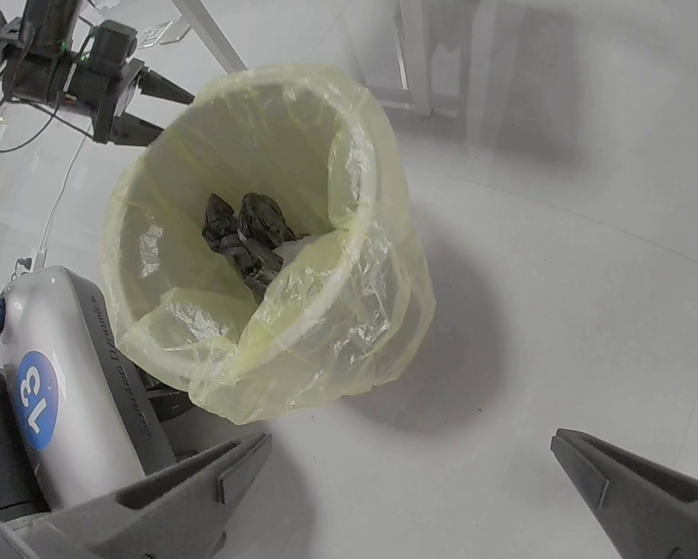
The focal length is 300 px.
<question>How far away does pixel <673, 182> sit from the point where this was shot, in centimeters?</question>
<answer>29</answer>
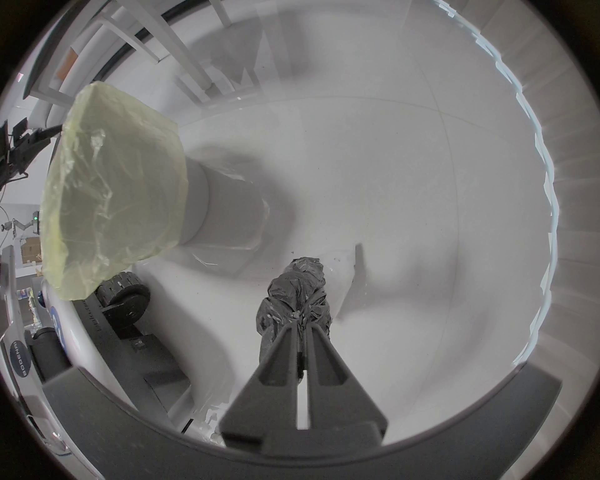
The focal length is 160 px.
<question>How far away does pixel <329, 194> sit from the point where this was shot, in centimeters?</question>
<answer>26</answer>
